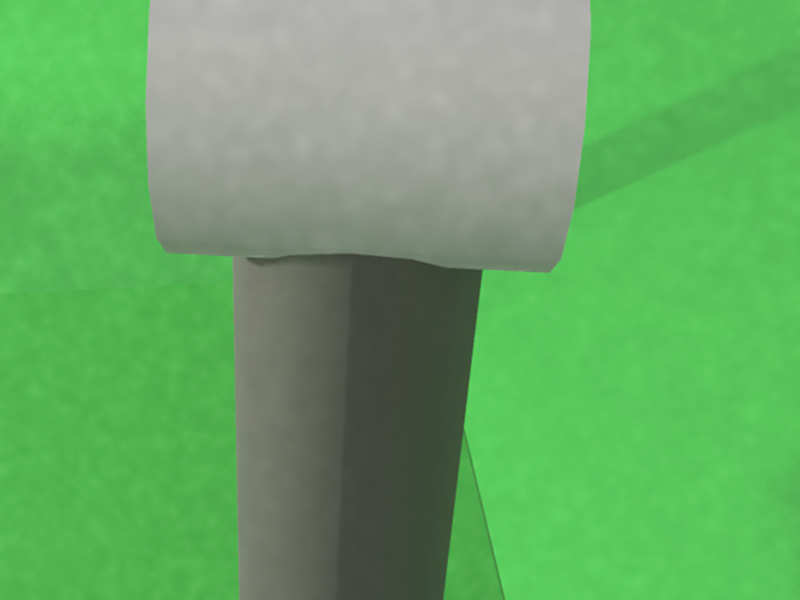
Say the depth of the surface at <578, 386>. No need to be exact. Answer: About 197 cm.
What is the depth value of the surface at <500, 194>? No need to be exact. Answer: About 36 cm.
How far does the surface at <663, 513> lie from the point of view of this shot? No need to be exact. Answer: About 181 cm.
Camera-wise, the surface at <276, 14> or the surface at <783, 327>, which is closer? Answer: The surface at <276, 14>.
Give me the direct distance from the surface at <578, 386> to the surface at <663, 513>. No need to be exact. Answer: About 24 cm.
